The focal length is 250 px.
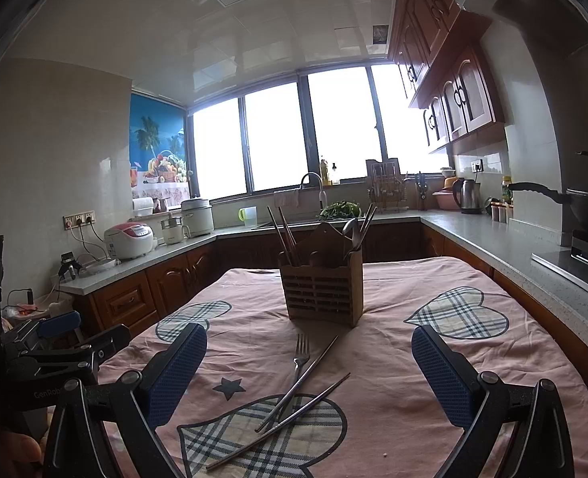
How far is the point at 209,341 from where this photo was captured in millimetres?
425

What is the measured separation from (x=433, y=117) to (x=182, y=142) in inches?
97.19

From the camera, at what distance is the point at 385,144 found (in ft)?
6.692

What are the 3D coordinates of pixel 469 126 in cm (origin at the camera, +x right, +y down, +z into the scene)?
(89.1, -60.4, 94.1)

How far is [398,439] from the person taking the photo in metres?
0.170

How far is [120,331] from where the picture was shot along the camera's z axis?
0.146m

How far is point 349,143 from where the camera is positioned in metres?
2.140

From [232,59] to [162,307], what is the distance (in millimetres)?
2013

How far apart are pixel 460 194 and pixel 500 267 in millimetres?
1136

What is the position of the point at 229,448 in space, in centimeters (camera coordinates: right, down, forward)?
(-7.5, 22.4, 18.9)

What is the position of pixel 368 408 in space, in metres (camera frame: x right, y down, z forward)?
(0.083, 0.193, 0.224)

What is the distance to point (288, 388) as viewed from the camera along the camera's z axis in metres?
0.285

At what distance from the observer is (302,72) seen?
6.758 ft

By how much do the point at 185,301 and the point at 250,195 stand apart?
1332 mm

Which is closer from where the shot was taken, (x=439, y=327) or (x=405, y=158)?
(x=439, y=327)

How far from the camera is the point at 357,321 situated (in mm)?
431

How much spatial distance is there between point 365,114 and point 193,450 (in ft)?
8.096

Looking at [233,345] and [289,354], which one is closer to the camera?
[289,354]

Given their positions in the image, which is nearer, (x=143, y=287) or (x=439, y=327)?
(x=439, y=327)

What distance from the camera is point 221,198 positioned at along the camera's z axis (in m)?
2.523

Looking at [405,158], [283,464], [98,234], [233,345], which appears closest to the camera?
[283,464]

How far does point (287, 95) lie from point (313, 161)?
774mm

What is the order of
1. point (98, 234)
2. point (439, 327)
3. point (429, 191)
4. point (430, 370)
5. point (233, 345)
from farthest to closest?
point (429, 191), point (98, 234), point (233, 345), point (439, 327), point (430, 370)
